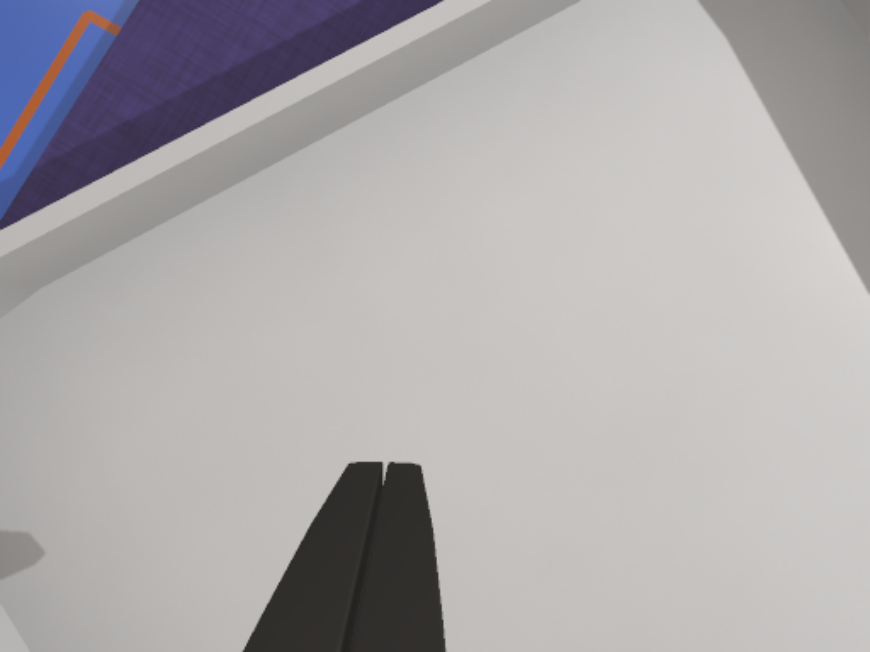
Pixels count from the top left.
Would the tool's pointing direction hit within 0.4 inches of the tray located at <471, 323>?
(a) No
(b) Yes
(a)
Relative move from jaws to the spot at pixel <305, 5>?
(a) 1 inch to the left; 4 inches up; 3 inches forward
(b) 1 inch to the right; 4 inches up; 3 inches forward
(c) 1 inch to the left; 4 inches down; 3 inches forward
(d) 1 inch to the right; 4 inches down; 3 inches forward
(a)
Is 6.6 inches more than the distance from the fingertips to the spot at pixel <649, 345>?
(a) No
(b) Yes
(b)
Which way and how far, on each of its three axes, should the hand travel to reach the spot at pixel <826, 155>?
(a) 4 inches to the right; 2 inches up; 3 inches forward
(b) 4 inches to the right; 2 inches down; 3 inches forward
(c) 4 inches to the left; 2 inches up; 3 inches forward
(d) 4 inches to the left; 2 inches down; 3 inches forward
(a)
